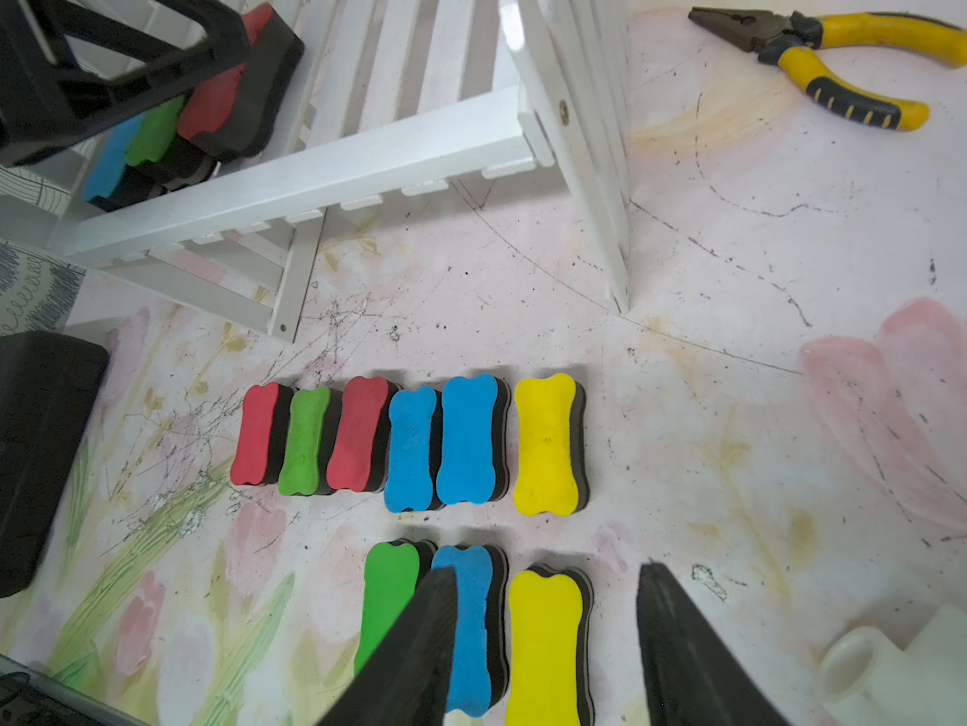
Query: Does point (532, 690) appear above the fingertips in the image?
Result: Nope
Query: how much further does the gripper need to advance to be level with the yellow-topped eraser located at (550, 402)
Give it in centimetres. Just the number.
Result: 13.0
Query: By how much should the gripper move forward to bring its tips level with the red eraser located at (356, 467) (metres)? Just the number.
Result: 0.143
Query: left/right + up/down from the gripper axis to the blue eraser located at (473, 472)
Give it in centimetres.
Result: left by 4.1, then down by 7.3
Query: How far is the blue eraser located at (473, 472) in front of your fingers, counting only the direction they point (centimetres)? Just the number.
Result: 11.8
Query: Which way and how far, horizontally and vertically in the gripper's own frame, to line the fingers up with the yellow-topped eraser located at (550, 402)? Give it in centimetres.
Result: right by 0.3, then down by 3.5
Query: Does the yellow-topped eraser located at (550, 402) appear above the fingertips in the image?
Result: Yep
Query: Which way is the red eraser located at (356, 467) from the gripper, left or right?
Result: left
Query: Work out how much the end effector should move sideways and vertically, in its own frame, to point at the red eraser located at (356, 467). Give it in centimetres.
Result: left by 12.3, then down by 9.1
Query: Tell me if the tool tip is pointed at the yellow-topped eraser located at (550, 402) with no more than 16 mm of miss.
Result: Nope
